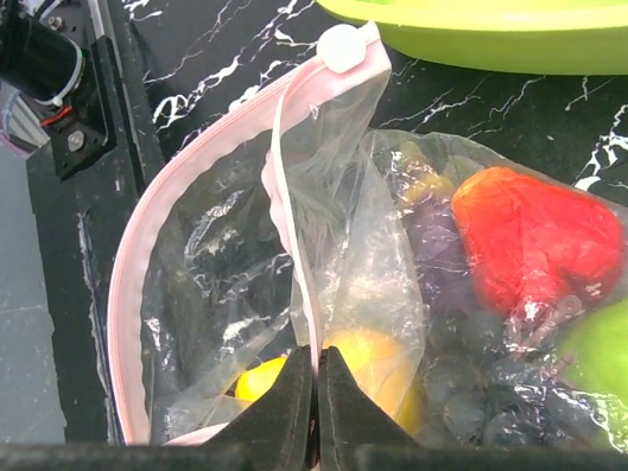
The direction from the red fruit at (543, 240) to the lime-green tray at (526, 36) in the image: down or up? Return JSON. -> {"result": "up"}
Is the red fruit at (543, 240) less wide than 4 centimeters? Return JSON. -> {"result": false}
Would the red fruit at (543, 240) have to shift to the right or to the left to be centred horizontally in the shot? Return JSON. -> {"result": "left"}
